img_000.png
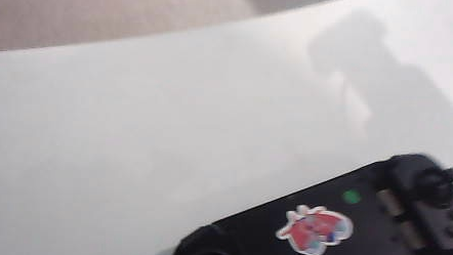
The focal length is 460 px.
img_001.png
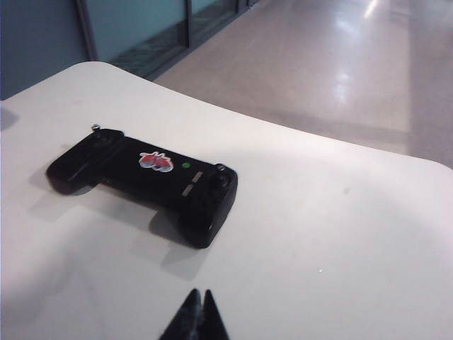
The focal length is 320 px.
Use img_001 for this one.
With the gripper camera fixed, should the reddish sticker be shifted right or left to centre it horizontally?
right

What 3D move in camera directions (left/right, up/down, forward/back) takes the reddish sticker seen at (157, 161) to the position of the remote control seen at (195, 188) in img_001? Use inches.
right: 2.2 in, down: 1.3 in and back: 1.7 in

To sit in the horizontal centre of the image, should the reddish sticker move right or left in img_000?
left

